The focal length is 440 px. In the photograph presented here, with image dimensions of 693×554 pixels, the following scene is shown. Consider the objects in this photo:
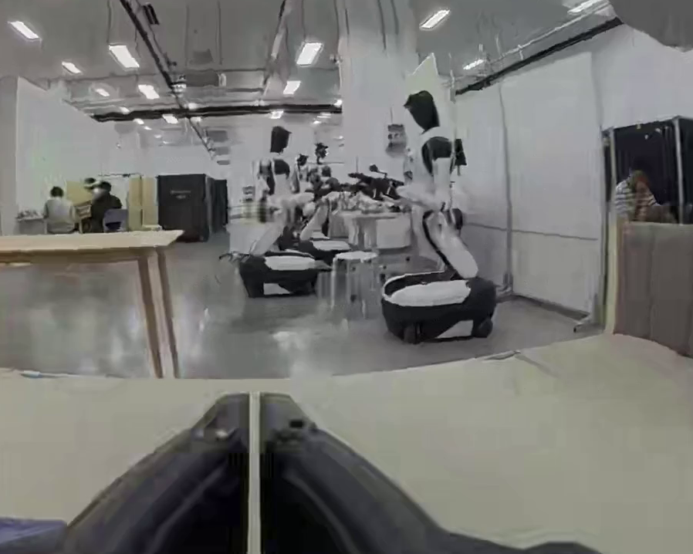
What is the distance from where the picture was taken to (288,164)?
376.7 centimetres

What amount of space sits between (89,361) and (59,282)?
3054mm

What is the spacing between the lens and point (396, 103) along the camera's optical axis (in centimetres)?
587.7

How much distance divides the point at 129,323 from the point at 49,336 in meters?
0.647

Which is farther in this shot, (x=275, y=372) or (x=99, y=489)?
(x=275, y=372)

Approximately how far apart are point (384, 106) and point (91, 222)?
473.2cm

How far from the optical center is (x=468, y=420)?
88.4 centimetres

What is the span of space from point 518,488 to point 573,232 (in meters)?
2.653

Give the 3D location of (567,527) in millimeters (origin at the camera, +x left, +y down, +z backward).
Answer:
(-330, 363, -531)

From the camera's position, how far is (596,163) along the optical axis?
2.565m

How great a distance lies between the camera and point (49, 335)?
8.992 ft

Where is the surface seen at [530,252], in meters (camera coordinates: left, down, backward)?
(-1.463, -0.150, -3.331)

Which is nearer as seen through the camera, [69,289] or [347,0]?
[69,289]

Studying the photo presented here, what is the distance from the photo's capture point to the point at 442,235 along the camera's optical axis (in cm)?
273.9

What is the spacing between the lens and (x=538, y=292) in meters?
3.290

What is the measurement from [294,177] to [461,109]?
1.751m

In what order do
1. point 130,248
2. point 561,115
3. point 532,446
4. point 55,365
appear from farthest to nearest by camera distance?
point 561,115, point 55,365, point 130,248, point 532,446

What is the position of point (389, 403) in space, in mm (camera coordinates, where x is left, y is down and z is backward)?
(-103, 287, -987)

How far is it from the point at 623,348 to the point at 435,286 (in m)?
1.584

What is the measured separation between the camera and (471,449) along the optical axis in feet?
2.537

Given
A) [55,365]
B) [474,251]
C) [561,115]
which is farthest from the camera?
[474,251]

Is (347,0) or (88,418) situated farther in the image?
(347,0)

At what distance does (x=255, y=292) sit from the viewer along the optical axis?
386.1 centimetres
